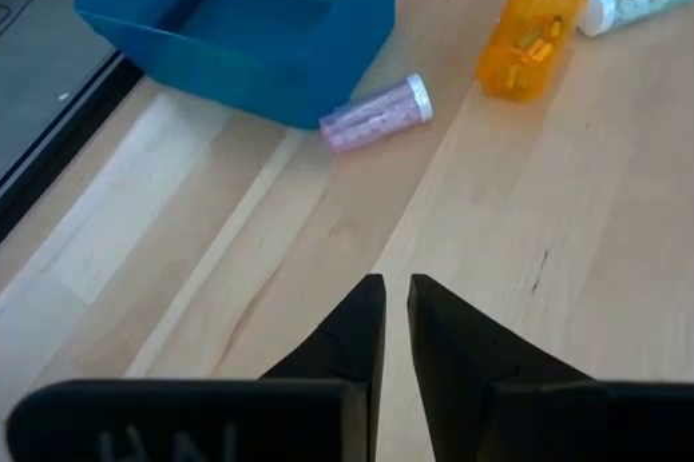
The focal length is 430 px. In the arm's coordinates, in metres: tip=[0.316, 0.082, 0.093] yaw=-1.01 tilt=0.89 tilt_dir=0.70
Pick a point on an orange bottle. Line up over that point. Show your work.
Orange bottle: at (532, 42)
Spot straight below the gripper: (417, 379)
Error right in the image ~ 0.077 m
Error up in the image ~ 0.166 m
Image right, in the arm's axes = (cos(yaw), sin(yaw)) = (cos(-1.01), sin(-1.01)) = (0.532, -0.847)
Image up, in the arm's axes = (-sin(yaw), cos(yaw)) = (0.847, 0.532)
Move = error right * image right + error up * image up = 0.077 * (0.532, -0.847) + 0.166 * (0.847, 0.532) = (0.182, 0.023) m
Goal = tip + move = (0.316, 0.082) + (0.182, 0.023) = (0.498, 0.105) m
Length of the move = sqrt(0.182**2 + 0.023**2) = 0.183 m
Already lined up (within 0.02 m)? 0.183 >= 0.02, so no
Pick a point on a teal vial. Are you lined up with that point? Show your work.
Teal vial: at (631, 2)
Spot straight below the gripper: (417, 379)
Error right in the image ~ 0.139 m
Error up in the image ~ 0.196 m
Image right, in the arm's axes = (cos(yaw), sin(yaw)) = (cos(-1.01), sin(-1.01)) = (0.532, -0.847)
Image up, in the arm's axes = (-sin(yaw), cos(yaw)) = (0.847, 0.532)
Move = error right * image right + error up * image up = 0.139 * (0.532, -0.847) + 0.196 * (0.847, 0.532) = (0.240, -0.013) m
Goal = tip + move = (0.316, 0.082) + (0.240, -0.013) = (0.556, 0.069) m
Length of the move = sqrt(0.240**2 + (-0.013)**2) = 0.240 m
Lined up (within 0.02 m)? 0.240 >= 0.02, so no
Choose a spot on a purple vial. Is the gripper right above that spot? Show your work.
Purple vial: at (376, 111)
Spot straight below the gripper: (417, 379)
Error right in the image ~ -0.011 m
Error up in the image ~ 0.140 m
Image right, in the arm's axes = (cos(yaw), sin(yaw)) = (cos(-1.01), sin(-1.01)) = (0.532, -0.847)
Image up, in the arm's axes = (-sin(yaw), cos(yaw)) = (0.847, 0.532)
Move = error right * image right + error up * image up = -0.011 * (0.532, -0.847) + 0.140 * (0.847, 0.532) = (0.113, 0.084) m
Goal = tip + move = (0.316, 0.082) + (0.113, 0.084) = (0.429, 0.166) m
Length of the move = sqrt(0.113**2 + 0.084**2) = 0.141 m
Lined up (within 0.02 m)? 0.141 >= 0.02, so no
